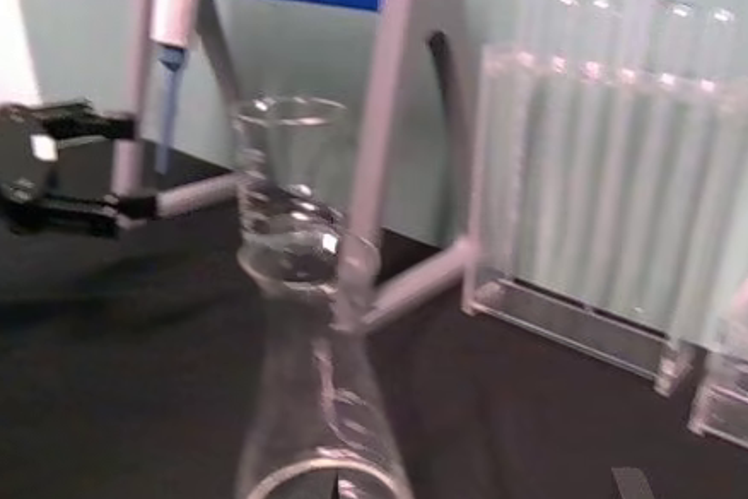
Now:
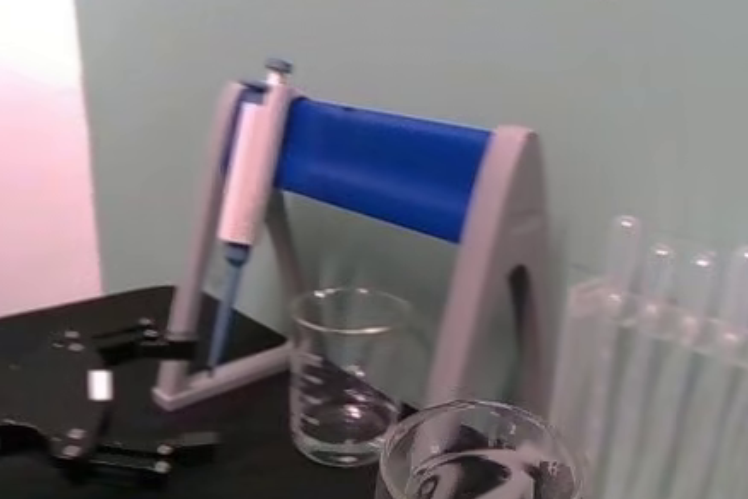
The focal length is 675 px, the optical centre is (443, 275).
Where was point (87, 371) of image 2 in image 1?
[31, 135]
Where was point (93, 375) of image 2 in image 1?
[36, 139]
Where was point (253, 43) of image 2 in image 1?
out of view
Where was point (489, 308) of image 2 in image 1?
[410, 70]
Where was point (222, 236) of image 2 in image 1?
[157, 39]
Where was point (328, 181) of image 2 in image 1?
out of view
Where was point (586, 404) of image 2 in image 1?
[509, 167]
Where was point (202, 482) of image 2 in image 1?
[161, 274]
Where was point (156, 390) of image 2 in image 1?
hidden
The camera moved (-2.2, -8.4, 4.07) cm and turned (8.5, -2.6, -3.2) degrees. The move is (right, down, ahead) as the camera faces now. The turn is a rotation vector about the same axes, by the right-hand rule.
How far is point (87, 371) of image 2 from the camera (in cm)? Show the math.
Match in image 1: (31, 135)
Lens distortion: small
Corrected for the turn = (31, 135) rotated by (-8.5, 2.6, 3.2) degrees = (85, 219)
Disparity in y = 219 - 371 = -152 px
Pixels from centre = 219 - 275 = -56 px
Depth = (focal length × move down - pixels from centre × move ahead) / disparity = (675 × (-8.4) - (-56) × 4.07) / (-152) = (-5670 - (-227.92)) / (-152) = -5442.08 / (-152) = 35.8 cm
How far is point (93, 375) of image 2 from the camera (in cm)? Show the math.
Match in image 1: (36, 139)
Lens distortion: small
Corrected for the turn = (36, 139) rotated by (-8.5, 2.6, 3.2) degrees = (89, 222)
Disparity in y = 222 - 375 = -153 px
Pixels from centre = 222 - 275 = -53 px
Depth = (focal length × move down - pixels from centre × move ahead) / disparity = (675 × (-8.4) - (-53) × 4.07) / (-153) = (-5670 - (-215.71)) / (-153) = -5454.29 / (-153) = 35.6 cm
